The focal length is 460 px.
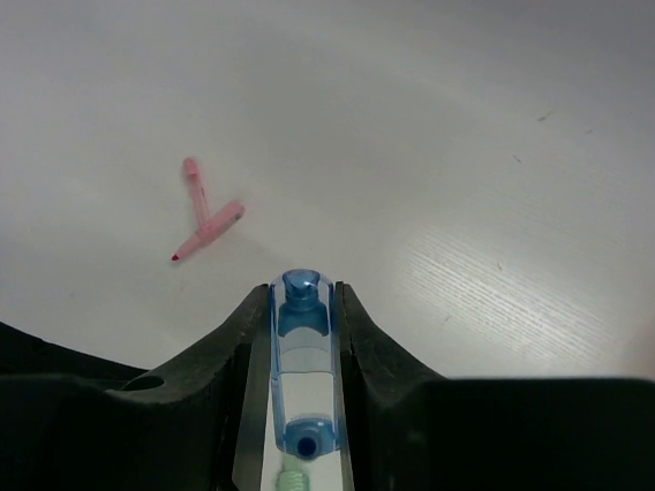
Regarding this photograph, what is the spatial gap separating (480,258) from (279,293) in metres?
0.306

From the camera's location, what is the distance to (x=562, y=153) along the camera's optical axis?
1.403ft

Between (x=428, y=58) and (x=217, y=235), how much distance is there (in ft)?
0.907

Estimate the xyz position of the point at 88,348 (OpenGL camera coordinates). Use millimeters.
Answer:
(-214, -92, -403)

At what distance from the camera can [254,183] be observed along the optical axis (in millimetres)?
435

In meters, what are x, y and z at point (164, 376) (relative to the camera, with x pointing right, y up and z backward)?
(-0.028, -0.022, -0.077)

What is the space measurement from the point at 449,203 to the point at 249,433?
0.357m

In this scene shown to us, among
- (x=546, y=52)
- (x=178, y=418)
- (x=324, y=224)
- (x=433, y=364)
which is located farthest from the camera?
(x=546, y=52)

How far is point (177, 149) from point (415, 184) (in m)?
0.236

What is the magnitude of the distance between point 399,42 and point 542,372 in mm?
344

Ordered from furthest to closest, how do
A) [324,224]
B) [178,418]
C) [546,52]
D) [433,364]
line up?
1. [546,52]
2. [324,224]
3. [433,364]
4. [178,418]

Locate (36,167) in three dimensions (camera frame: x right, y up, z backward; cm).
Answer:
(-29.4, 7.9, -45.0)

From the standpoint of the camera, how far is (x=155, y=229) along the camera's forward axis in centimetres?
42.8

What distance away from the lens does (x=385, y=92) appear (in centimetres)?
45.3

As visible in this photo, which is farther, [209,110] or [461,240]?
[209,110]

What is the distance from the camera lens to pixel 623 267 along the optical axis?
0.399 metres

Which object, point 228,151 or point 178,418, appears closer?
point 178,418

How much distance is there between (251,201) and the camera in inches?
16.97

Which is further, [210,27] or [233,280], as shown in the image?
[210,27]

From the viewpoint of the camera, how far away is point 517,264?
15.91 inches

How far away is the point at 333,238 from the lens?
16.47 inches

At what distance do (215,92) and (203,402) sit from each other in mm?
447

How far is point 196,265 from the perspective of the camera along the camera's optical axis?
0.418 metres
